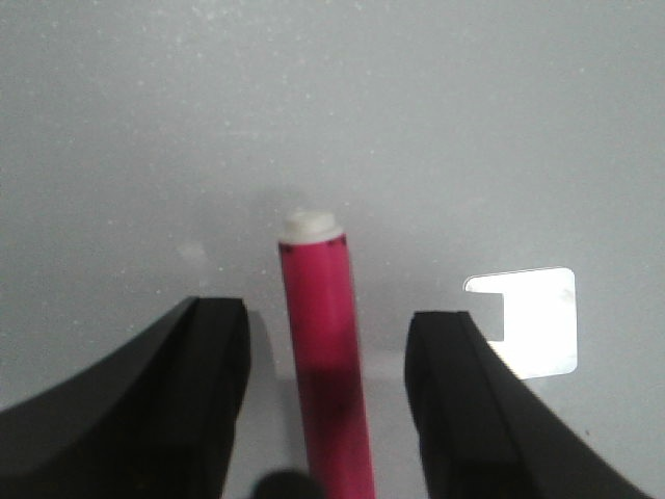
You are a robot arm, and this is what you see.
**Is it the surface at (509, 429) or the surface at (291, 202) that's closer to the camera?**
the surface at (509, 429)

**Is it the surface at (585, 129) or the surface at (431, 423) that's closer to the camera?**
the surface at (431, 423)

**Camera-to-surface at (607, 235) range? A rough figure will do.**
13 centimetres

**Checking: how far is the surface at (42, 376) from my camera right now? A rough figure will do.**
12 centimetres

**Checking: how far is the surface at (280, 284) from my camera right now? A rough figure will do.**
12 centimetres

